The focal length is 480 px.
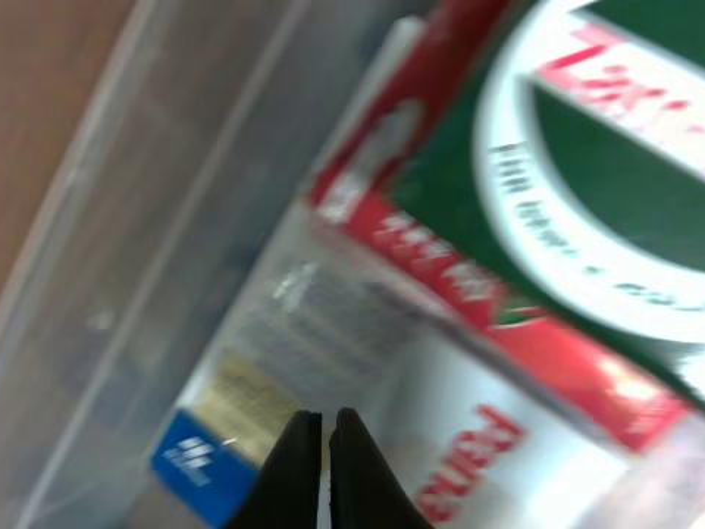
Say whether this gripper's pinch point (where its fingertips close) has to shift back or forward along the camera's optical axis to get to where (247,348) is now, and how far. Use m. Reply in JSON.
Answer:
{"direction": "forward", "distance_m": 0.051}

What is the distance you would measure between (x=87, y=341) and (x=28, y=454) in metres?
0.069

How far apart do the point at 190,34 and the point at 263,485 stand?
186 mm

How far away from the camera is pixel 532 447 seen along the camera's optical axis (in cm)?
12.5

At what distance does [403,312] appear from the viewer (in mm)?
132

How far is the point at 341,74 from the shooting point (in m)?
0.175

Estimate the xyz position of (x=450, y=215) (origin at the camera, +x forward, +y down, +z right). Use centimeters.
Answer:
(8.4, -0.8, 1.7)

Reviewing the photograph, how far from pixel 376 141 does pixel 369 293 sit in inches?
1.76

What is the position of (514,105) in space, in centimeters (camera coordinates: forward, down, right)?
(7.9, -2.6, 2.6)

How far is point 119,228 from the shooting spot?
7.99 inches

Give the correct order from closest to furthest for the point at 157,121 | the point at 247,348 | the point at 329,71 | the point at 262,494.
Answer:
the point at 262,494, the point at 247,348, the point at 329,71, the point at 157,121

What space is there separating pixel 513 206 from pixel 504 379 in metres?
0.060

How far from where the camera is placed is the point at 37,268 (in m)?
0.216

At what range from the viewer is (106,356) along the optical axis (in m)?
0.207

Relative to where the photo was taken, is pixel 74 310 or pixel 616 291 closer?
pixel 616 291

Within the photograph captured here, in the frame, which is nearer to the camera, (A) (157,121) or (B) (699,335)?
(B) (699,335)

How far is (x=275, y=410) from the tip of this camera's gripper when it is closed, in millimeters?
51

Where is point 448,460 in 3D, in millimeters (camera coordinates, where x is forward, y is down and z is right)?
(130, 53, 26)

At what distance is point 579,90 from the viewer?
76 mm

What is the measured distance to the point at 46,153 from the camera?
0.213 metres

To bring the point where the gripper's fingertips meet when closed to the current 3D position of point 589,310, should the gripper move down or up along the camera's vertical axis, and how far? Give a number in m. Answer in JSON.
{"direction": "up", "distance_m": 0.027}

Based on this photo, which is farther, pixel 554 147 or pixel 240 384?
pixel 240 384

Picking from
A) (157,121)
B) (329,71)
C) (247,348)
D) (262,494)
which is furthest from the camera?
(157,121)

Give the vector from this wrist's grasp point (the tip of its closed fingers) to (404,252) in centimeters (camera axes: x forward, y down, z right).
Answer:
(1.5, -3.7, 2.0)

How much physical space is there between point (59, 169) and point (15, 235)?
0.138ft

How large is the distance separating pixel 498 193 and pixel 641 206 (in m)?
0.020

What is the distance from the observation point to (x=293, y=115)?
0.180 m
